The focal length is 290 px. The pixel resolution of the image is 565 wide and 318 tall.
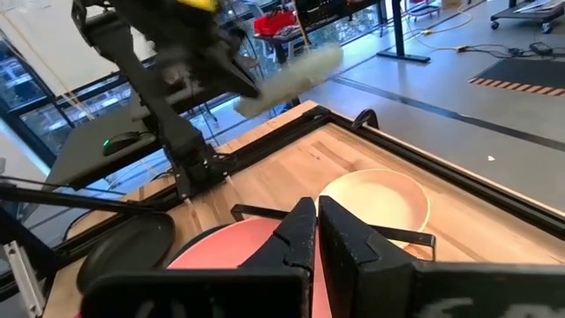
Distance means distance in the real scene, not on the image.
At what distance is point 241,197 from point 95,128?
96.0cm

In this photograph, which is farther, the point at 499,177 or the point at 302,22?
the point at 302,22

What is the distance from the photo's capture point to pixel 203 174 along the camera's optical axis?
2.218 feet

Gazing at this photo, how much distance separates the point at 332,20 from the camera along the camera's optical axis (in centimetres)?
237.7

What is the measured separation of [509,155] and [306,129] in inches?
62.54

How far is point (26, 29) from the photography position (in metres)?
2.310

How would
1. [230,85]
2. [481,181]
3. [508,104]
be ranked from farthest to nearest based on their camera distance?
[508,104] → [481,181] → [230,85]

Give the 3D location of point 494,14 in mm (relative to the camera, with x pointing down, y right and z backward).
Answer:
(-1730, 2456, -3390)

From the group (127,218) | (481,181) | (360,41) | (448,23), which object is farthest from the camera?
(360,41)

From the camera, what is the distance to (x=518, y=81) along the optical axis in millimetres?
2300

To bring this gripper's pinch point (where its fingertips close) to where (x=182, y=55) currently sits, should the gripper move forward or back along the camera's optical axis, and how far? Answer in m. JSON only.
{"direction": "forward", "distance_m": 0.189}

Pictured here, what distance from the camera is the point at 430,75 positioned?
111.69 inches

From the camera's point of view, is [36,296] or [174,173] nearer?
[36,296]

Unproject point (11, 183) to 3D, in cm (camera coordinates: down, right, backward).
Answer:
(4.5, -52.6, -53.8)

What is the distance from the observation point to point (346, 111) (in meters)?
2.759

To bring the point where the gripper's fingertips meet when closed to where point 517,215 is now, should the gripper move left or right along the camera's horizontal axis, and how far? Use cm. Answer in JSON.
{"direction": "right", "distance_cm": 31.3}

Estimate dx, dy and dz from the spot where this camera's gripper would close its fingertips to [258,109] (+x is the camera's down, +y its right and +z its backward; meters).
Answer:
(-0.083, -0.050, -0.259)

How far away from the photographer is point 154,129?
0.942 m

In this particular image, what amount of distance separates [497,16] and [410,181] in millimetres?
3913

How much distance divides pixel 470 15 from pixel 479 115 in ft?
8.452

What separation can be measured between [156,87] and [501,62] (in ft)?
10.218

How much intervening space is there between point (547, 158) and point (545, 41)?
1791mm

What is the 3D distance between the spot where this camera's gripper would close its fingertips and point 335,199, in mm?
436

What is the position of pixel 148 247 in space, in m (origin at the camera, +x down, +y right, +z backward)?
(0.174, -0.277, -0.563)

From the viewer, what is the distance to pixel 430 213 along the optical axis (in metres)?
0.452

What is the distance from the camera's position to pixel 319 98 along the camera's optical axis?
3.205 m

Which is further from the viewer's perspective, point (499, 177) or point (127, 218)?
point (499, 177)
